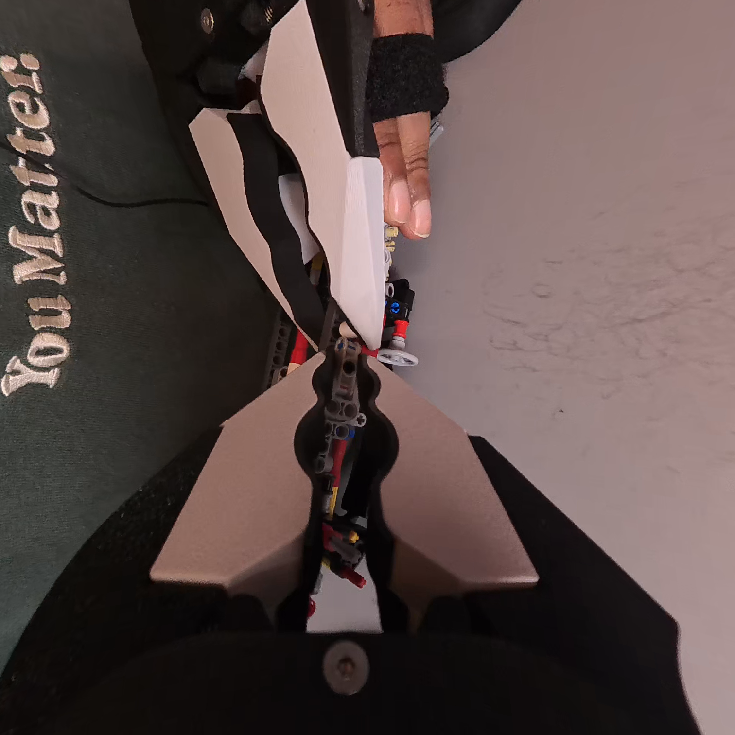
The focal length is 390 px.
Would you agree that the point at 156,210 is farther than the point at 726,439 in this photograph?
Yes

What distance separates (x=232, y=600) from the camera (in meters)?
0.057

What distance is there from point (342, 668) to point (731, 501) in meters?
0.152

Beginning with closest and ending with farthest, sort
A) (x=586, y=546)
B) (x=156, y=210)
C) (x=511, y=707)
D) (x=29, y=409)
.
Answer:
(x=511, y=707), (x=586, y=546), (x=29, y=409), (x=156, y=210)

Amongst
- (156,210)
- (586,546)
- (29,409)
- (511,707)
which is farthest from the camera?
(156,210)

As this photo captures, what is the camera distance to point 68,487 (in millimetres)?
142

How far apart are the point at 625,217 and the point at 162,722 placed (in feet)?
0.674

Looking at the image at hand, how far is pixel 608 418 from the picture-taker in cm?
16.0

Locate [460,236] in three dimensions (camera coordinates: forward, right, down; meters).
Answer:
(0.212, 0.047, -0.067)

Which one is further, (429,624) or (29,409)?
(29,409)

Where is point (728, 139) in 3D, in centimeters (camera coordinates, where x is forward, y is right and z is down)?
(15.3, 12.8, -8.1)

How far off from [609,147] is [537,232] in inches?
1.58

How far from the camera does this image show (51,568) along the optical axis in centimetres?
13.7

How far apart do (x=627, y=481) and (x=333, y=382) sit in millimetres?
119

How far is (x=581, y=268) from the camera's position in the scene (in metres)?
0.175

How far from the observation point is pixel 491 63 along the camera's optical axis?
8.47 inches

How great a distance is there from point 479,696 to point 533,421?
0.145 m

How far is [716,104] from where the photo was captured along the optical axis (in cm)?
15.7

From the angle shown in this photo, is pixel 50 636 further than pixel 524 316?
No

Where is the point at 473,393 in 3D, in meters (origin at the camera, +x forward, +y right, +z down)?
(0.195, 0.051, 0.013)

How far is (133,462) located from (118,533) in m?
0.108

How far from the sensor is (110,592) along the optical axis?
5.7 cm

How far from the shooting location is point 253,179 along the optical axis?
15.0 centimetres
